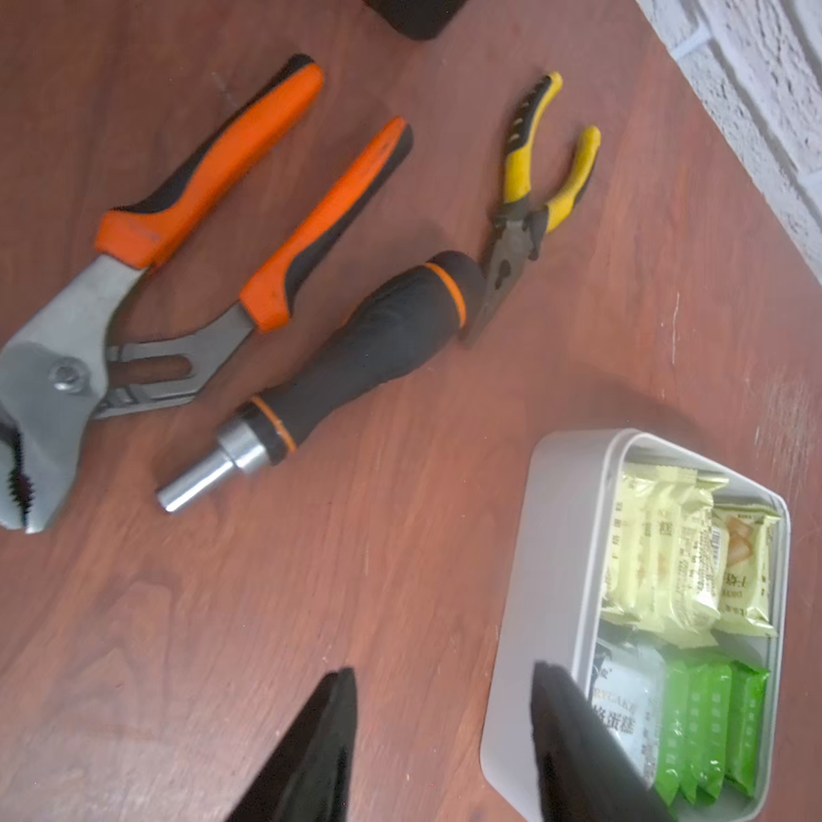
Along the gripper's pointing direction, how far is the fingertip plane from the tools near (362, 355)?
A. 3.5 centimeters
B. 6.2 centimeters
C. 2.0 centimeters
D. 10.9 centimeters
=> D
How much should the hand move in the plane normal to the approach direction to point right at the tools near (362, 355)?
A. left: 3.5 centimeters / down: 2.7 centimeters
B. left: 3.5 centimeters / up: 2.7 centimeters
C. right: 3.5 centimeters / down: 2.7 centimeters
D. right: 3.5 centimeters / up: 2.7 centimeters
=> B
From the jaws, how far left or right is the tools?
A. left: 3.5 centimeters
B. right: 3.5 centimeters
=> A
